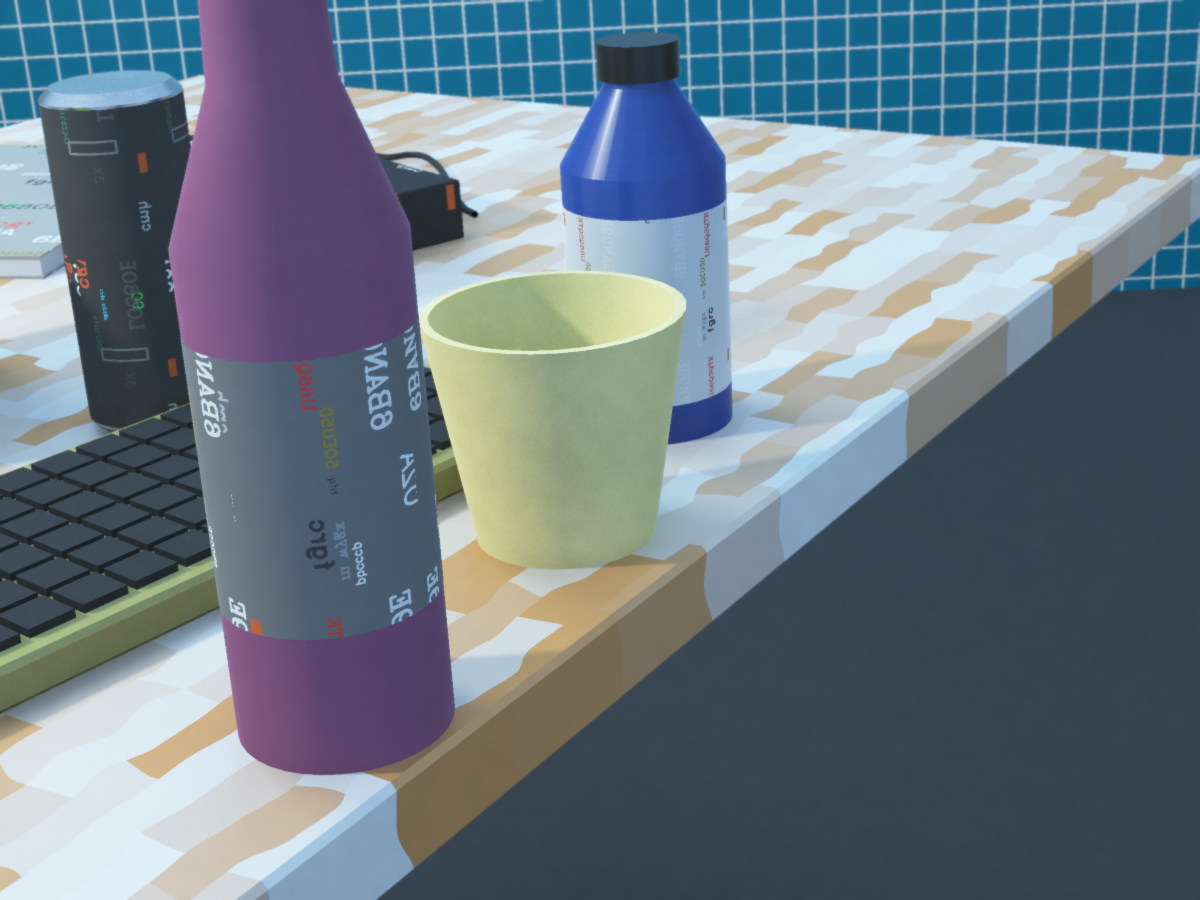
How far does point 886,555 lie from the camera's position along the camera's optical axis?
2192 millimetres

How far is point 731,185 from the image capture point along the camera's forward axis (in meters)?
1.05

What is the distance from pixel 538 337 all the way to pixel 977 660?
1.40m

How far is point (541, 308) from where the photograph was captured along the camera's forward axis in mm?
638

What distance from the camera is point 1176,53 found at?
2.92 metres

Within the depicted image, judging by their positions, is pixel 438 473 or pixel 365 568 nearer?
pixel 365 568

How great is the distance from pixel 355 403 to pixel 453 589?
14.5cm

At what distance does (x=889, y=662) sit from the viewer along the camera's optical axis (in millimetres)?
1954

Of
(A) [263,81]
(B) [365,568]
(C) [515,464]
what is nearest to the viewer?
(A) [263,81]

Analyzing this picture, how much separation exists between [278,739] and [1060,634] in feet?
5.28

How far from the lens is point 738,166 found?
1.09m

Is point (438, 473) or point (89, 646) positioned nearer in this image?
point (89, 646)

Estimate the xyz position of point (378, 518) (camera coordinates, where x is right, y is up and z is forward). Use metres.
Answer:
(-0.056, -0.017, 0.471)

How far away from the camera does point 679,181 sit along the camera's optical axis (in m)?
0.66

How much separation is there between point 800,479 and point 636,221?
0.11m

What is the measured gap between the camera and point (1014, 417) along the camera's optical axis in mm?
2573

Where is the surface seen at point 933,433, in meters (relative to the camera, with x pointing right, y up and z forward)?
(0.135, 0.007, 0.760)
